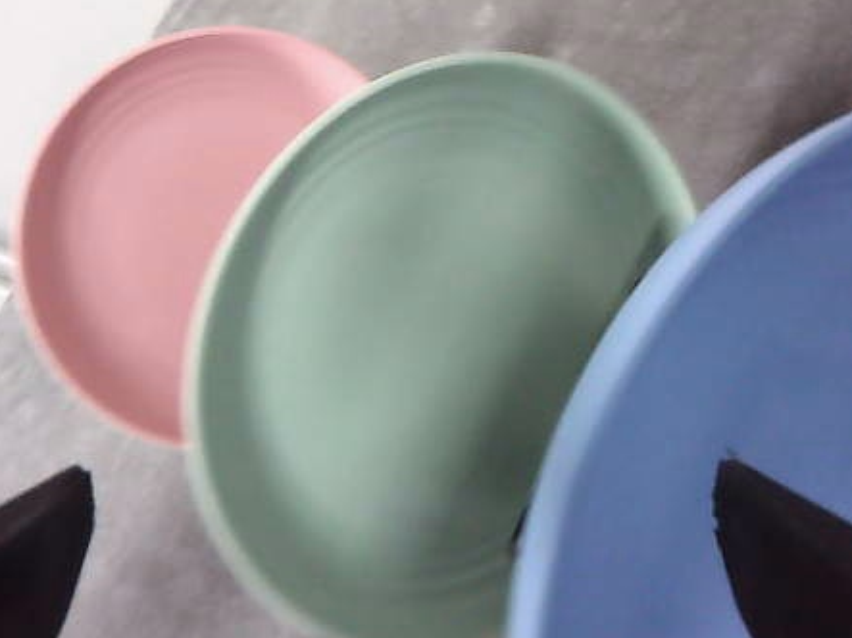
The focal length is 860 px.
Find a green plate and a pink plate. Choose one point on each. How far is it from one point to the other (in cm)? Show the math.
Green plate: at (420, 277), depth ≈ 29.3 cm
Pink plate: at (143, 171), depth ≈ 40.7 cm
Gap across the image ≈ 13.7 cm
Depth gap = 40.7 - 29.3 = 11.4 cm
Straight-line distance = sqrt(gap across the image^2 + depth gap^2) = sqrt(13.7^2 + 11.4^2) = 17.8 cm
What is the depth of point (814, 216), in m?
0.17
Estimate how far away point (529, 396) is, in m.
0.32
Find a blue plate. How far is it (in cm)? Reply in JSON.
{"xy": [814, 339], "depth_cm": 19.4}
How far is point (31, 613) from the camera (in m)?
0.11
